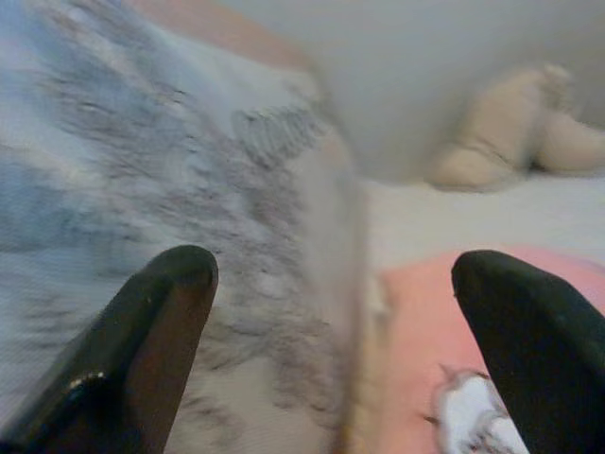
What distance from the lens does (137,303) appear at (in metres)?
0.068

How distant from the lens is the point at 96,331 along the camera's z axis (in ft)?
0.207

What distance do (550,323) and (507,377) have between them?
0.019 metres

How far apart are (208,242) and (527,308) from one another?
8.32 inches

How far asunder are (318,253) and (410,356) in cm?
16.2

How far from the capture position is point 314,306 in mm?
371

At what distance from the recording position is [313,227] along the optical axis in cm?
45.6

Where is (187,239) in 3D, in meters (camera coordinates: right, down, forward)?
(-0.074, 0.006, 0.237)

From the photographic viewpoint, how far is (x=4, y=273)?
14.0 centimetres

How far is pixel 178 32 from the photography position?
355 millimetres

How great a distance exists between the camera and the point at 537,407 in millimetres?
70

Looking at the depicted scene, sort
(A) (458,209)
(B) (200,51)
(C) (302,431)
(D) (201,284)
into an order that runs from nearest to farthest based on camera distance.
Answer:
(D) (201,284) → (C) (302,431) → (B) (200,51) → (A) (458,209)

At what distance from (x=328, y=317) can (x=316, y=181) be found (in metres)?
0.220

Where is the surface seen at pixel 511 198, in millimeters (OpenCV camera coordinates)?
(488, -76, 925)

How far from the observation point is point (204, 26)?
42.4 centimetres

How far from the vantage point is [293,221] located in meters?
0.406

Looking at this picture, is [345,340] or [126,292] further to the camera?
[345,340]

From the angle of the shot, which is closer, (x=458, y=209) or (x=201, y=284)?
(x=201, y=284)

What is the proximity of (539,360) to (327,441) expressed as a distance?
0.281 metres

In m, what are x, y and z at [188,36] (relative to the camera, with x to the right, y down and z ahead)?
(-0.117, -0.188, 0.372)

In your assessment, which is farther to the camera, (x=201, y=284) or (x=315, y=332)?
(x=315, y=332)

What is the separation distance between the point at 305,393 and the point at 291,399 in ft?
0.080

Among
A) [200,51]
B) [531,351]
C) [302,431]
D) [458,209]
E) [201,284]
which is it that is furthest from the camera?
[458,209]
